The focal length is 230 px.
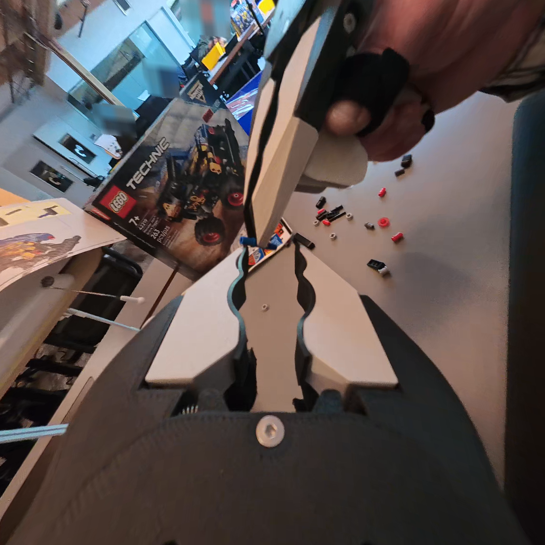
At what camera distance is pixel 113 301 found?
1.27 meters

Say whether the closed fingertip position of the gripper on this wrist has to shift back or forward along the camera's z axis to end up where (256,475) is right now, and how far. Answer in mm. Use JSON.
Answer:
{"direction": "back", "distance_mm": 109}

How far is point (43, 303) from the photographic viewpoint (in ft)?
0.78

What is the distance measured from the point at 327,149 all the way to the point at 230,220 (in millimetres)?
302

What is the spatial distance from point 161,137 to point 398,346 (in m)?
0.37

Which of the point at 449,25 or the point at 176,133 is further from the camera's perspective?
the point at 176,133

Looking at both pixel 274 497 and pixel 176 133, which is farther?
pixel 176 133

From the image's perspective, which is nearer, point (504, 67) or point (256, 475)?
point (256, 475)

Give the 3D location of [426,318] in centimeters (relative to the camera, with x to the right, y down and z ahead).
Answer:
(12.0, 3.6, 17.9)

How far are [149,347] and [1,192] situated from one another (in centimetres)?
39.0

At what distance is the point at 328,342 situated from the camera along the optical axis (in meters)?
0.07

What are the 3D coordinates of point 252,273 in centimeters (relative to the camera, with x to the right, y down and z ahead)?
(-2.9, 0.1, 33.6)

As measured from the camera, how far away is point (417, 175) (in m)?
0.25

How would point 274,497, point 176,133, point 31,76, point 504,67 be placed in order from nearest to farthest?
point 274,497
point 504,67
point 176,133
point 31,76

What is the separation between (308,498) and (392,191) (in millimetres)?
289

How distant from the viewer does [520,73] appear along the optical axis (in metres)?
0.13

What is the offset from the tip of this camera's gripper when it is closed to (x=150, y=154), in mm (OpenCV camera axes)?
(-163, -142, 154)

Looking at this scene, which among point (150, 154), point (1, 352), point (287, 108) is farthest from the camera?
point (150, 154)

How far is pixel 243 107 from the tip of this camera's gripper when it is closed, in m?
0.51

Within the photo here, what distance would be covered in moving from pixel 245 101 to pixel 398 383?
0.63 metres

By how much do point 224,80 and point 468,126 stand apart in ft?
8.49

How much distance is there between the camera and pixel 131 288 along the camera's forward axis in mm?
1311

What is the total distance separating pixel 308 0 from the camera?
0.338 feet

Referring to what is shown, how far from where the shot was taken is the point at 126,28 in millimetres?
4958

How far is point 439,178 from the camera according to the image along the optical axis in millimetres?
234

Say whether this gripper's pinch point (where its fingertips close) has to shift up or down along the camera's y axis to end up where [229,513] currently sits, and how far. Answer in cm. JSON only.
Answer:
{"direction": "down", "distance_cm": 5.6}

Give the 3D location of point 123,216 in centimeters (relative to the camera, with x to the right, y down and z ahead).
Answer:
(-18.9, -7.1, 29.1)
